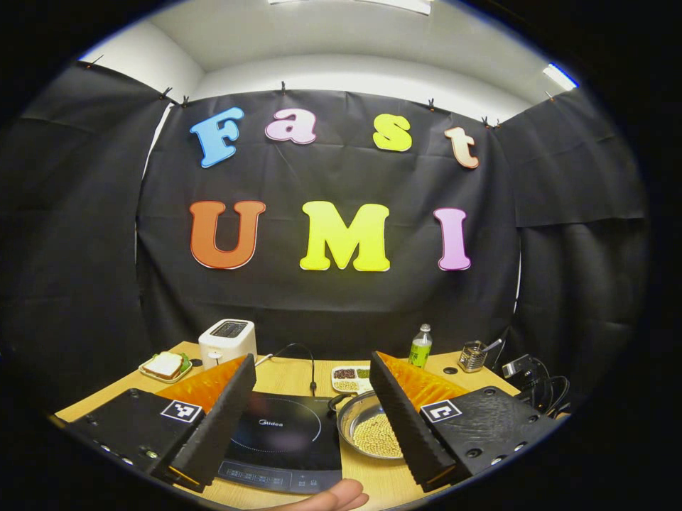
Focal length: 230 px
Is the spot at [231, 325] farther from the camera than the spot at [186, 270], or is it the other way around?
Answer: the spot at [186, 270]
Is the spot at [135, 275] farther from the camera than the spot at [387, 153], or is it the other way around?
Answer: the spot at [387, 153]
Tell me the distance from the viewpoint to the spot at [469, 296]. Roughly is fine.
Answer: about 83 centimetres
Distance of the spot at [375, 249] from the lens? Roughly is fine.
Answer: about 85 centimetres
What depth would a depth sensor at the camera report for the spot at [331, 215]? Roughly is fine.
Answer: about 83 centimetres
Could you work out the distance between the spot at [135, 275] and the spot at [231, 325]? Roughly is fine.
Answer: about 50 centimetres
